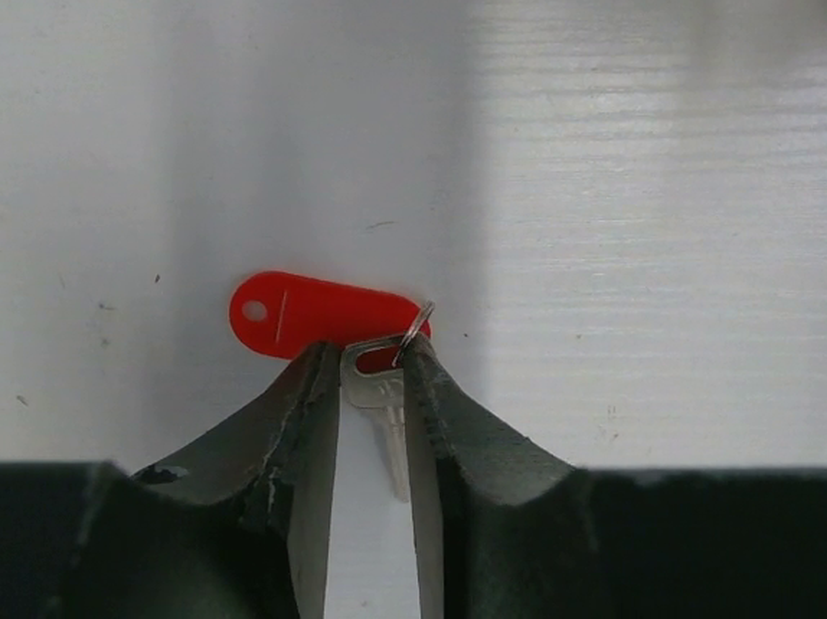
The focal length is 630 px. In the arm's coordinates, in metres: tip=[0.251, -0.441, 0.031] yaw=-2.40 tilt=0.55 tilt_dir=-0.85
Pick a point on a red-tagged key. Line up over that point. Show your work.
Red-tagged key: pixel (294, 310)
Spot straight below the gripper: (370, 345)
Offset right in the picture ≈ -0.019 m
Offset up in the picture ≈ 0.009 m
Picture right, in the arm's axes = (cos(yaw), sin(yaw)) = (cos(-2.40), sin(-2.40)) = (-0.737, -0.675)
Picture up, in the arm's axes = (-sin(yaw), cos(yaw)) = (0.675, -0.737)
Move = offset right × picture right + offset up × picture up = -0.019 × (-0.737, -0.675) + 0.009 × (0.675, -0.737) = (0.020, 0.006) m
New position = tip + move = (0.251, -0.441) + (0.020, 0.006) = (0.271, -0.435) m
Distance to move = √(0.020² + 0.006²) = 0.021 m
Lined up to begin with (within 0.02 m)? 0.021 ≥ 0.02, so no
